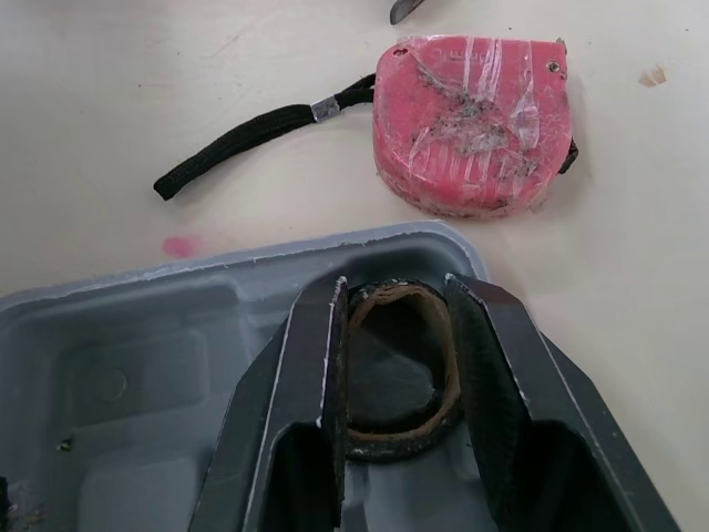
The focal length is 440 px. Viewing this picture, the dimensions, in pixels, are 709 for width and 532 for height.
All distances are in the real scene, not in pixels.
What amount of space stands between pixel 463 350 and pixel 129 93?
13.5 centimetres

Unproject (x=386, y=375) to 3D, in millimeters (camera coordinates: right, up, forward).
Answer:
(8, -26, 103)

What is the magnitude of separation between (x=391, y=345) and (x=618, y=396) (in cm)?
5.7

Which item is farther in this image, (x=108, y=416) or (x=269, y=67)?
(x=269, y=67)

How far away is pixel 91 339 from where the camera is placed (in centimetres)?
10.5

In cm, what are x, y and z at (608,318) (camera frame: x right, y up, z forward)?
(6.6, -1.4, 11.1)

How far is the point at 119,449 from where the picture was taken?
3.77 inches

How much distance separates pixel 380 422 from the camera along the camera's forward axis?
99 millimetres

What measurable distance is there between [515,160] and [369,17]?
8.1cm

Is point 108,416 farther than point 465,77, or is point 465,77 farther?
point 465,77

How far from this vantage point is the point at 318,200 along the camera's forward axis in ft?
0.418

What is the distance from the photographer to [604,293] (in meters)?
0.113

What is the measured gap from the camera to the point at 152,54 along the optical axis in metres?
0.150

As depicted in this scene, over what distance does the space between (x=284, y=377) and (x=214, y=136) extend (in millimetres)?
98

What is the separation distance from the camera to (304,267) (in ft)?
0.340

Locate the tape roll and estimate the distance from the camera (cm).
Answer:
(400, 430), 9.6 cm

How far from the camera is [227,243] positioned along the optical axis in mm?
123

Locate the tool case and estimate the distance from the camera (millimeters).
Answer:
[133, 366], 103 millimeters
